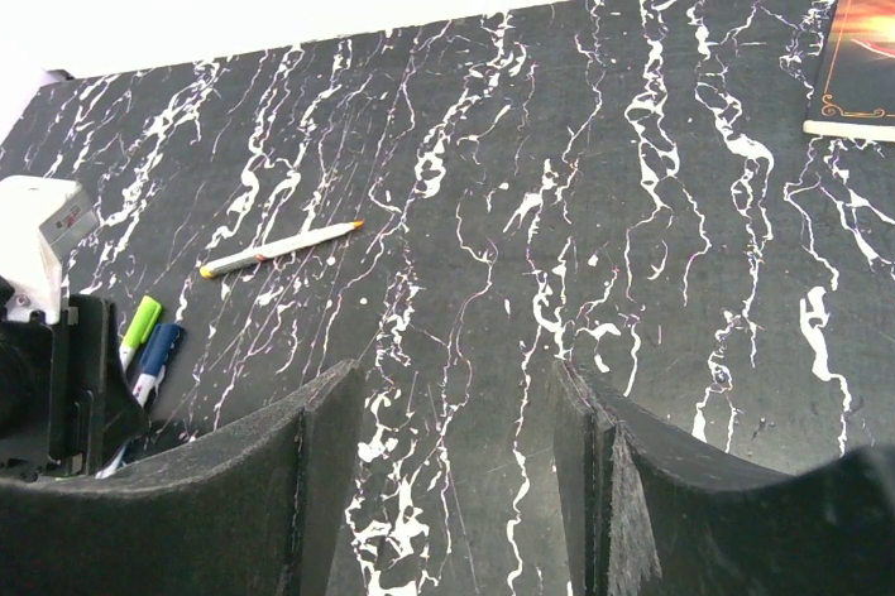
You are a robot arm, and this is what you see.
Which of the two gets the larger horizontal pixel coordinate, the white pen at x=316, y=236 or the green-capped pen at x=144, y=318?
A) the white pen
B) the green-capped pen
-> A
Suppose the robot wants the green-capped pen at x=144, y=318 dead centre in its view. Should it rotate the camera left or right?
A) left
B) right
-> A
